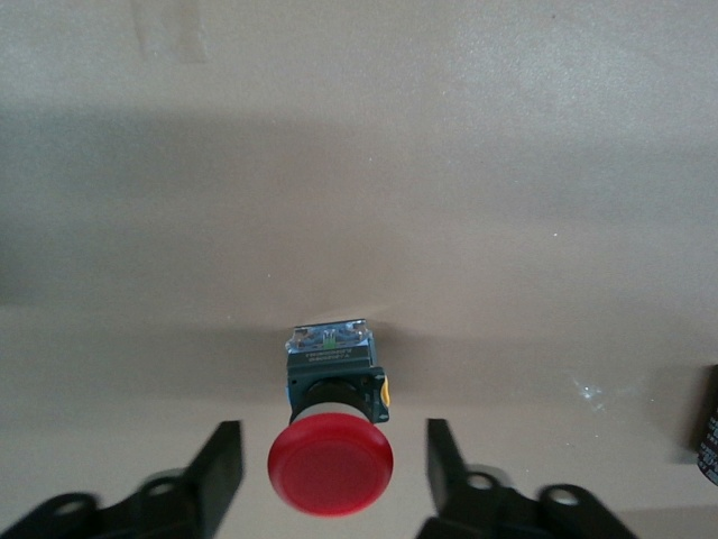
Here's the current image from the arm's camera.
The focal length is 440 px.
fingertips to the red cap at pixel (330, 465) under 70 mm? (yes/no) Yes.
